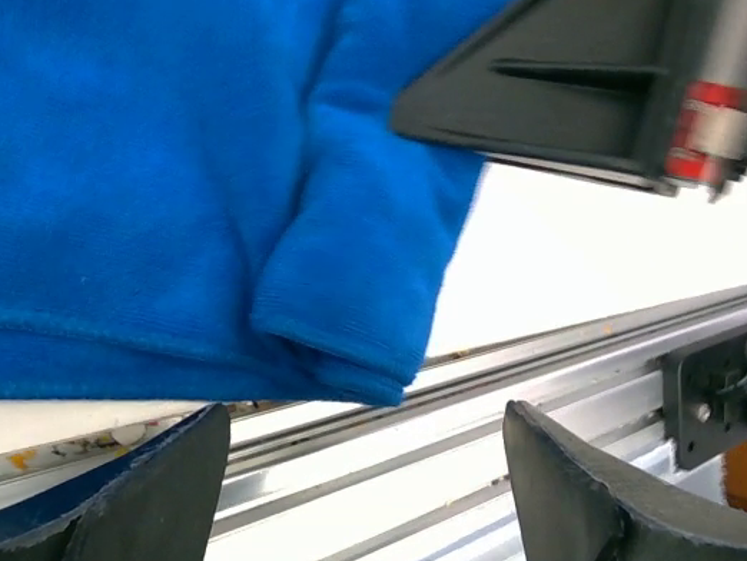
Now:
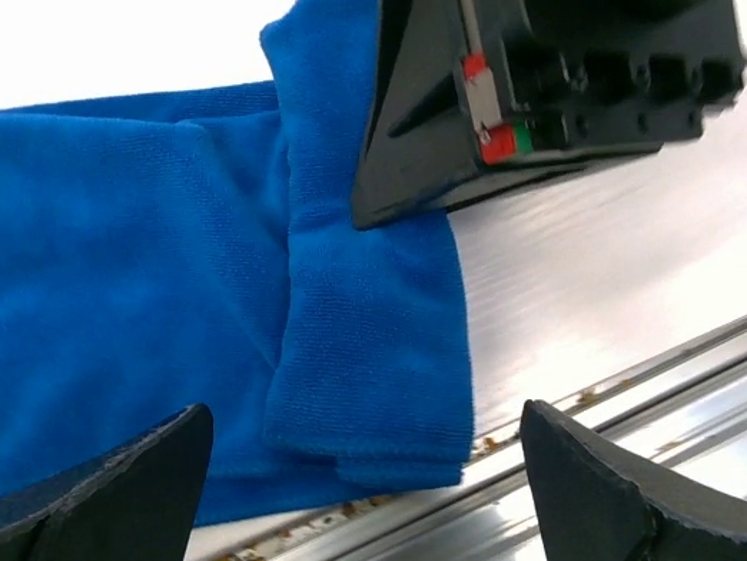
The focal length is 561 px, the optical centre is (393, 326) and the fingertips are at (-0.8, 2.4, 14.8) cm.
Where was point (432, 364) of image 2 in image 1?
[427, 292]
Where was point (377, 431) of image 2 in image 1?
[382, 342]
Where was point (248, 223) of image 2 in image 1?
[276, 62]
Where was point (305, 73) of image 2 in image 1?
out of view
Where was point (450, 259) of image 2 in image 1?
[467, 200]
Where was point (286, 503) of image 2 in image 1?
[191, 390]
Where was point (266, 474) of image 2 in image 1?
[205, 357]
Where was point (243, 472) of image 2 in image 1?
[178, 350]
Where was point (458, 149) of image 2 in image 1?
[597, 131]
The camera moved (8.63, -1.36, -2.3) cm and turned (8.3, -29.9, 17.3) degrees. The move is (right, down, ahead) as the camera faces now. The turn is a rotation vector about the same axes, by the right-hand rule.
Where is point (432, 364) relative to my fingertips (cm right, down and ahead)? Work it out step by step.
Same point in image 1: (427, 292)
Lens distortion: small
With the camera's turn undone = (427, 292) rotated by (-8.3, 29.9, -17.3) degrees = (756, 315)
Parallax in x = 756 - 432 = 324 px
Pixels from centre = 756 - 393 = 363 px
Depth = (focal length · move right - pixels from centre · move ahead) / parallax = (561 · 8.63 - 363 · (-2.3)) / 324 = (4841.43 - (-834.9)) / 324 = 5676.33 / 324 = 17.5 cm
Right of the camera = (x - centre x) · depth / focal length = (432 - 393) · 17.5 / 561 = 1.2 cm
Down from the camera = (y - centre y) · depth / focal length = (364 - 326) · 17.5 / 561 = 1.2 cm
Offset = (right, down, depth) - fingertips = (1.2, 1.2, 17.5) - (-0.8, 2.4, 14.8) = (2.0, -1.2, 2.7) cm
Between the fingers? no
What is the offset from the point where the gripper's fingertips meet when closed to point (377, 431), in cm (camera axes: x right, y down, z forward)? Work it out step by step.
Same point in image 1: (382, 342)
Lens distortion: small
With the camera's turn undone = (382, 342) rotated by (-8.3, 29.9, -17.3) degrees = (719, 386)
Parallax in x = 719 - 377 = 342 px
Pixels from centre = 719 - 393 = 326 px
Depth = (focal length · move right - pixels from centre · move ahead) / parallax = (561 · 8.63 - 326 · (-2.3)) / 342 = (4841.43 - (-749.8)) / 342 = 5591.23 / 342 = 16.3 cm
Right of the camera = (x - centre x) · depth / focal length = (377 - 393) · 16.3 / 561 = -0.5 cm
Down from the camera = (y - centre y) · depth / focal length = (431 - 326) · 16.3 / 561 = 3.1 cm
Offset = (right, down, depth) - fingertips = (-0.5, 3.1, 16.3) - (-0.8, 2.4, 14.8) = (0.3, 0.7, 1.5) cm
Between the fingers? maybe
